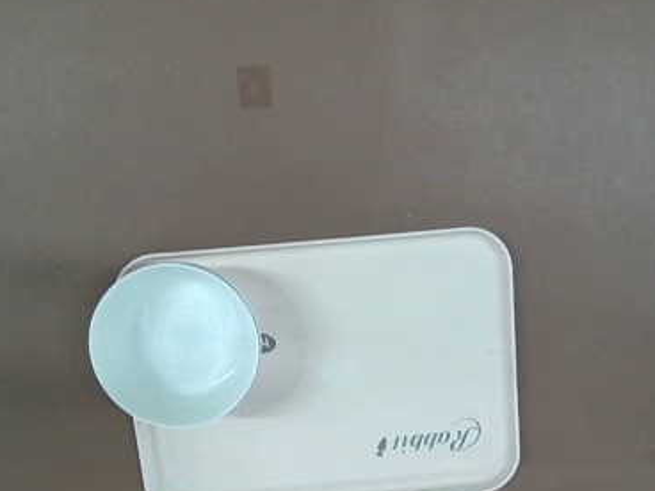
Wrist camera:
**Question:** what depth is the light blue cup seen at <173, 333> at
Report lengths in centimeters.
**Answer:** 52.6 cm

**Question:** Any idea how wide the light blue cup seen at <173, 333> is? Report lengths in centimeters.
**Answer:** 11.8 cm

